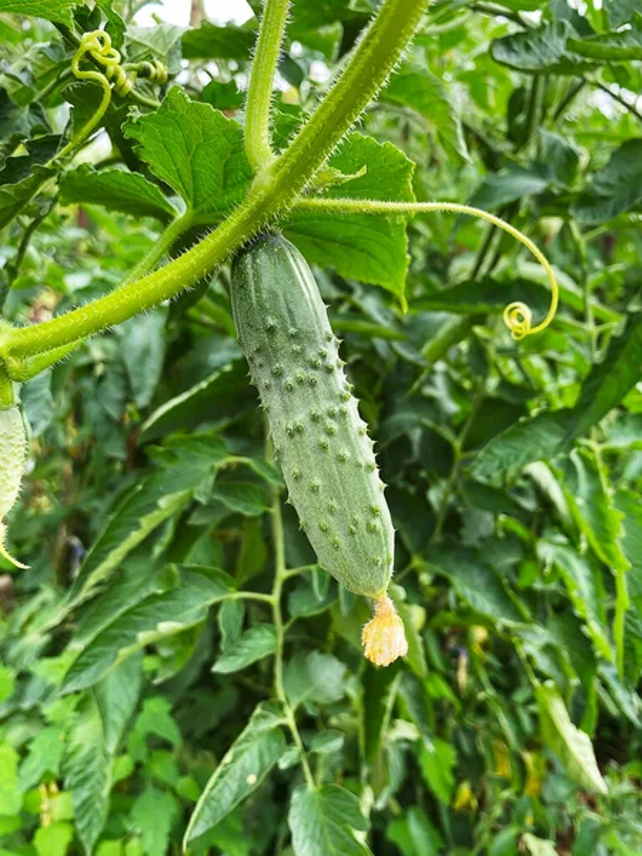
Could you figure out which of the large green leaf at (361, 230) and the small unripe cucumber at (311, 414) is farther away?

the large green leaf

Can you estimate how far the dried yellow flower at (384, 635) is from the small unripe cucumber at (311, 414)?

64 millimetres

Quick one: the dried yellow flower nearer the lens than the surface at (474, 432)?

yes

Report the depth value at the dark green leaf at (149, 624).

436 millimetres

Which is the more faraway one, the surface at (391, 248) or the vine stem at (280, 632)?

the vine stem at (280, 632)

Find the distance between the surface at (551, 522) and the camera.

557 millimetres

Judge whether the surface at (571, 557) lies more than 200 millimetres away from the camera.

yes

